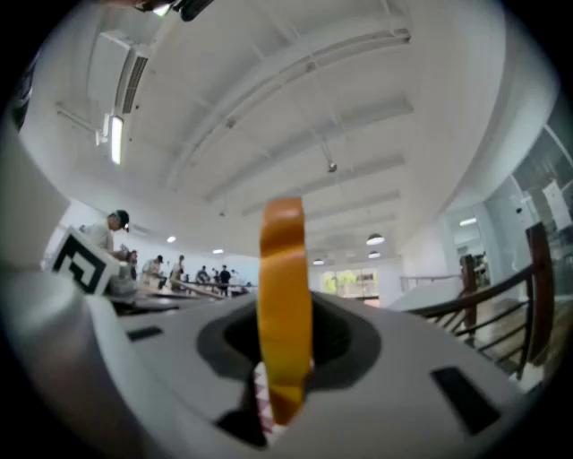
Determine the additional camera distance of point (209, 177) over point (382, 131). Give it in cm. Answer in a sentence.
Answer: It's 107 centimetres deeper.
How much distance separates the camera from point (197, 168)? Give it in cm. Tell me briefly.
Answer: About 262 centimetres from the camera.
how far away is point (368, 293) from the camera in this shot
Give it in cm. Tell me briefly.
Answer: Roughly 549 centimetres from the viewpoint.
